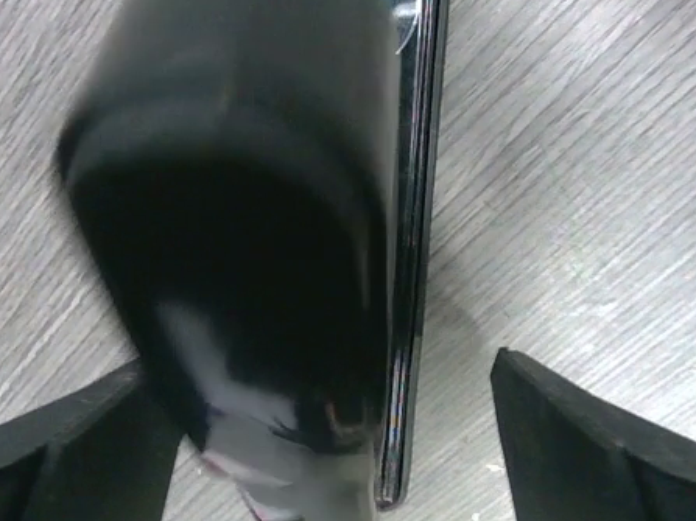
- How far into the scene is the point at column 293, row 464, counting from the camera in centimeters?
- roughly 11.1 centimetres
- Compute the norm of the vector from the point at column 333, row 139 to the point at column 559, row 501. Measure in centimeters.
- roughly 6.7 centimetres
- Less than 7 centimetres between the lens and the point at column 505, row 367?
- no
